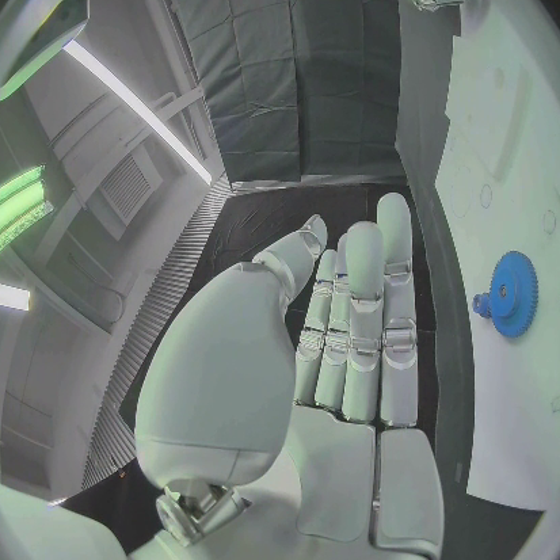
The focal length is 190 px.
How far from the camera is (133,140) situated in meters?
1.08

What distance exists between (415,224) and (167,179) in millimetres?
2441

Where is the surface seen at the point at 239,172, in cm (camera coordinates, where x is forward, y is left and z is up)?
(133.7, 31.4, 67.5)

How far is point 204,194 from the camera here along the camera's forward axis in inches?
66.62

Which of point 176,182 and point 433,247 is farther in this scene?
point 176,182

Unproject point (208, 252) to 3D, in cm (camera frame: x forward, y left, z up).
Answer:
(116.7, 47.7, 15.0)

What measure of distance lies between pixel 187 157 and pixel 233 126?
0.64 meters

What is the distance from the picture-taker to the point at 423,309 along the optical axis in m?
0.64

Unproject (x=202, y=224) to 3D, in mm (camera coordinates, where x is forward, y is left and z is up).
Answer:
(1385, 619, 366)

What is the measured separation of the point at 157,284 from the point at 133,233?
0.81 meters

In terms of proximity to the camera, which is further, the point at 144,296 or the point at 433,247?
the point at 144,296

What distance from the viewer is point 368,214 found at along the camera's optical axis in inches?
36.51

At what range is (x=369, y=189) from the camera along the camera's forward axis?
103.3 centimetres

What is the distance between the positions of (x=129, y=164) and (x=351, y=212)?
197.0 cm

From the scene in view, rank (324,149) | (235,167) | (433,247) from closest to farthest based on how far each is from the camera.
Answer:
(433,247) < (324,149) < (235,167)

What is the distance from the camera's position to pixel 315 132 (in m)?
0.99

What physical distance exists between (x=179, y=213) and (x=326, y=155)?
1.37 m

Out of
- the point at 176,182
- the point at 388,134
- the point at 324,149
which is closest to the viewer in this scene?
the point at 388,134

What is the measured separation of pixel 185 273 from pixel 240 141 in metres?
0.82

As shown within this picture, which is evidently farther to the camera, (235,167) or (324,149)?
(235,167)

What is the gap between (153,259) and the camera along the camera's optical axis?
1.31m

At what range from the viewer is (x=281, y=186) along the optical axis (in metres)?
1.30

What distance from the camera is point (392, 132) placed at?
2.687 ft
